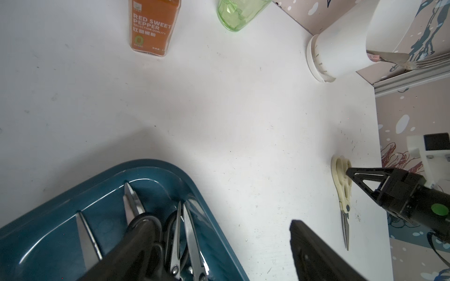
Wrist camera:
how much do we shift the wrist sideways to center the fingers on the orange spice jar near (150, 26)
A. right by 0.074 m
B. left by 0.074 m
B
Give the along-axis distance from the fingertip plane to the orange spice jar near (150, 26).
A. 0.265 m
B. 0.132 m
B
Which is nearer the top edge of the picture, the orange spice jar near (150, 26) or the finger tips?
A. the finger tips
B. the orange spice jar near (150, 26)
B
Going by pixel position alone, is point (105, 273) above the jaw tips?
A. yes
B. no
B
